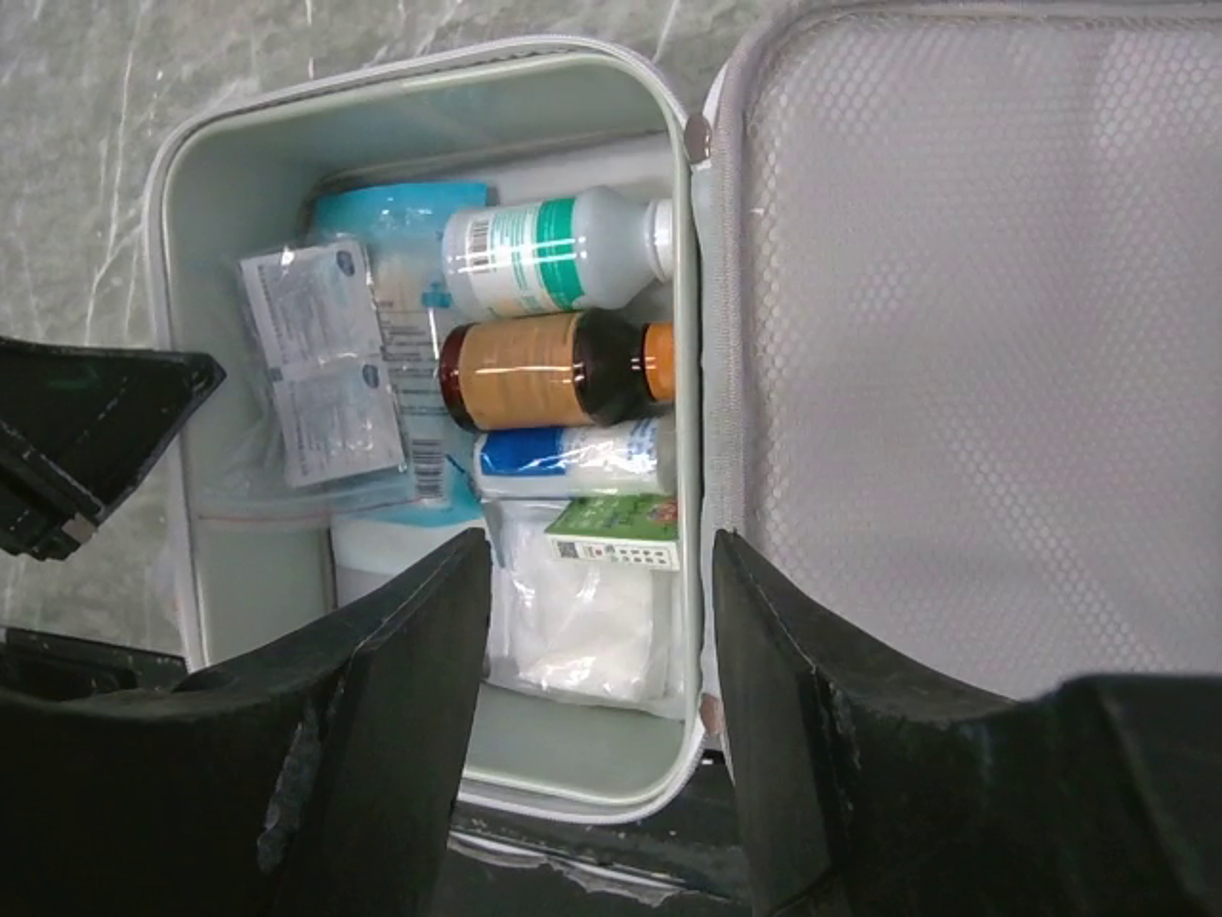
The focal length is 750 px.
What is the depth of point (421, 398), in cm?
31.8
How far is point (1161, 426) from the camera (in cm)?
21.6
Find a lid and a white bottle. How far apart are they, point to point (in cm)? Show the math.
Lid: at (659, 335), depth ≈ 27.5 cm
White bottle: at (587, 249), depth ≈ 26.7 cm
Offset across the image ≈ 3.9 cm
Depth offset = 27.5 - 26.7 = 0.8 cm
Straight-line distance = √(offset across the image² + depth offset²) = √(3.9² + 0.8²) = 4.0 cm
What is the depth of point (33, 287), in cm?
44.6
